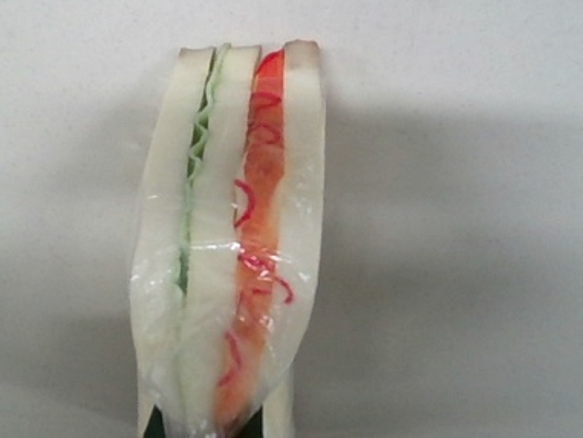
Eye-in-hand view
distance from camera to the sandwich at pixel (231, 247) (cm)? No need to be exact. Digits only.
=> 15
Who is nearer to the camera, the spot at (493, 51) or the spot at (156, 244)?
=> spot at (156, 244)
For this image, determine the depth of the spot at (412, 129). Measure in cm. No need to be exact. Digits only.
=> 21
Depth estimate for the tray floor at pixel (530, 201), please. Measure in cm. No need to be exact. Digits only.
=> 22
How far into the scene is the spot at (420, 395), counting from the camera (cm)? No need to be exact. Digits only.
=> 25
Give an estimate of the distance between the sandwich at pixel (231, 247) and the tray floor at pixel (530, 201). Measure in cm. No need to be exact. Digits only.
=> 13
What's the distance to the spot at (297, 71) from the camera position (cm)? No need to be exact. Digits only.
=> 19
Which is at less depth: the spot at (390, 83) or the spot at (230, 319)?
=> spot at (230, 319)
